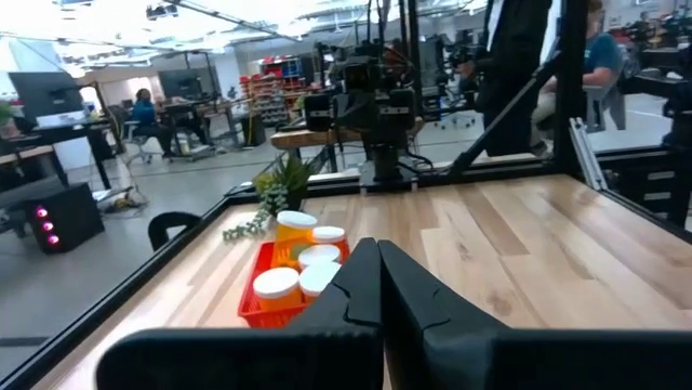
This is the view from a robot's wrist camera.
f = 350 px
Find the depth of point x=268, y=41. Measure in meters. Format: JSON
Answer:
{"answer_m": 4.63}
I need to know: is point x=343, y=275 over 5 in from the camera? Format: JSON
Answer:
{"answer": false}
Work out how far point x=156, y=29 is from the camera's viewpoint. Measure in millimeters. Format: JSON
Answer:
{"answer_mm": 4681}
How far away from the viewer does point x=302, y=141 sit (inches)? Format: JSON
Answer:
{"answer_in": 70}
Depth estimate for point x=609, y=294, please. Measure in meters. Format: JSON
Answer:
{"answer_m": 0.36}
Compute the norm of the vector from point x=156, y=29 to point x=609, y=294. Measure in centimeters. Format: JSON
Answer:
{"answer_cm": 570}
